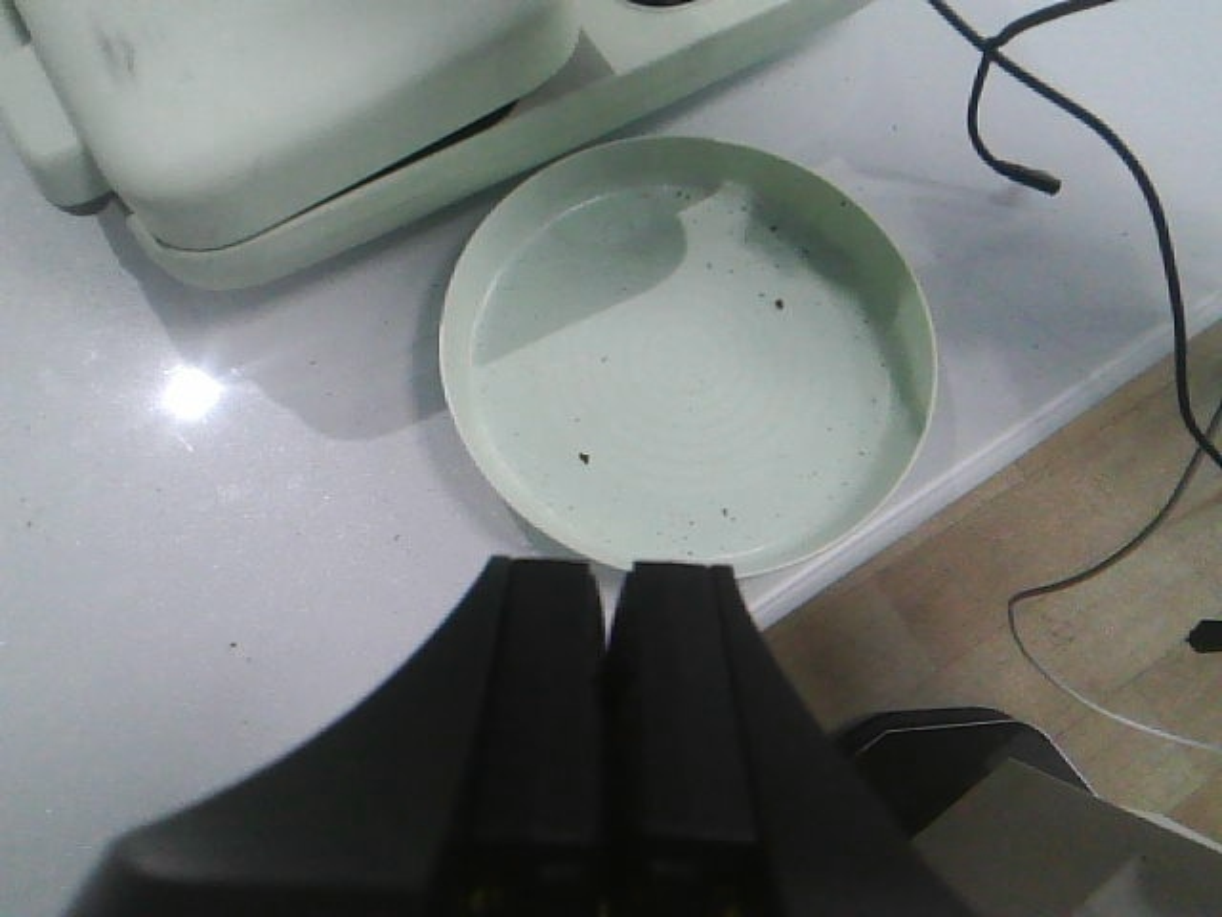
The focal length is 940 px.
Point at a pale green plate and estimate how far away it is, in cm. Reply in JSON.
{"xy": [688, 352], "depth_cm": 37.3}
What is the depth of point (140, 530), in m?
0.334
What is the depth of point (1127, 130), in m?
0.431
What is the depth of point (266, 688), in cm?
31.6
